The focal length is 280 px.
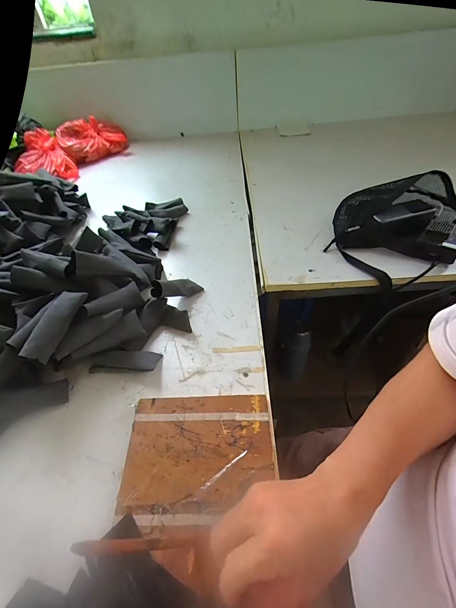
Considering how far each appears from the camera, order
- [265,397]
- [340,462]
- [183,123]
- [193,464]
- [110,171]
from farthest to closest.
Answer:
[183,123]
[110,171]
[265,397]
[193,464]
[340,462]

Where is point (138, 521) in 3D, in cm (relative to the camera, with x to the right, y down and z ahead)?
(-9.5, 23.1, 29.5)

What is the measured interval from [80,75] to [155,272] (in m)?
0.953

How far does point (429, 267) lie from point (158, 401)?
53.7 centimetres

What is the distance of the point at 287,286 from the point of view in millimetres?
529

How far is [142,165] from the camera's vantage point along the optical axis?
0.959m

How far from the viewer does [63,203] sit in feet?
2.298

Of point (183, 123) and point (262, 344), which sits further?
point (183, 123)

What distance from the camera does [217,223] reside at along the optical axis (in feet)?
2.246

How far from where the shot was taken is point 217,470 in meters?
0.323

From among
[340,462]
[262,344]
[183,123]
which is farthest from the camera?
[183,123]

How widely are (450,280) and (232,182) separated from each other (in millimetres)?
580

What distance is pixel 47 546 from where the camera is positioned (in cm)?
29.5

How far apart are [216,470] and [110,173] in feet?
3.111

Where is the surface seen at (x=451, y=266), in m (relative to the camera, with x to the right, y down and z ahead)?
(0.417, -0.071, 0.518)

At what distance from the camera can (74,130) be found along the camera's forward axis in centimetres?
97.5

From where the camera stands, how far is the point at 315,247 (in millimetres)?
591

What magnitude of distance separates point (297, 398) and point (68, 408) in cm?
82.6

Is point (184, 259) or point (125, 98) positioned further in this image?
point (125, 98)

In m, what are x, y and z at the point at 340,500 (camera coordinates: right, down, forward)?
(0.085, 0.148, 0.210)

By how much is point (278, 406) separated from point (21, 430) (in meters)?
0.860

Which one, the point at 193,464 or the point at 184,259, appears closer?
the point at 193,464

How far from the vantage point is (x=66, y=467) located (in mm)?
347
